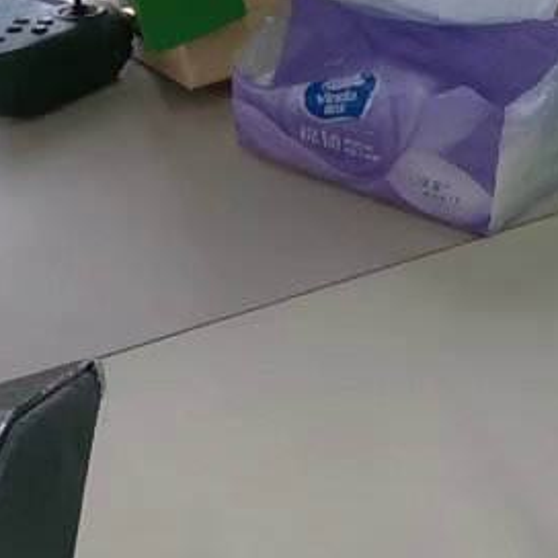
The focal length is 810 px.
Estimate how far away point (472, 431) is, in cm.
21.7
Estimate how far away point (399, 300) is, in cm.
26.7
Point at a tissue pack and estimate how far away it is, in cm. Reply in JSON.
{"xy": [456, 124], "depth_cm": 27.5}
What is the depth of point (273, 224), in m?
0.311
